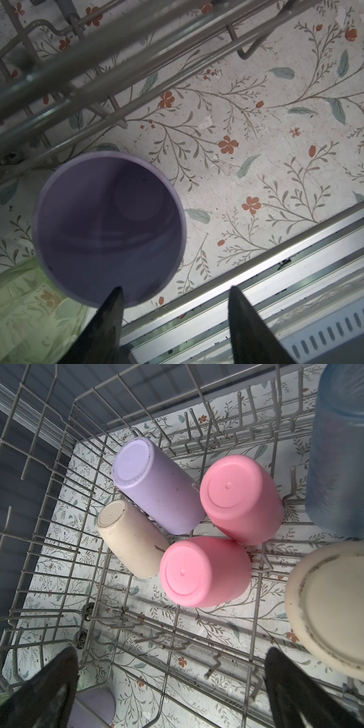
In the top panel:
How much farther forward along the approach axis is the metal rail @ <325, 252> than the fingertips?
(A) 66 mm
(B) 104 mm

B

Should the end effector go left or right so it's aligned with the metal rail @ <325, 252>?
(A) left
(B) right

B

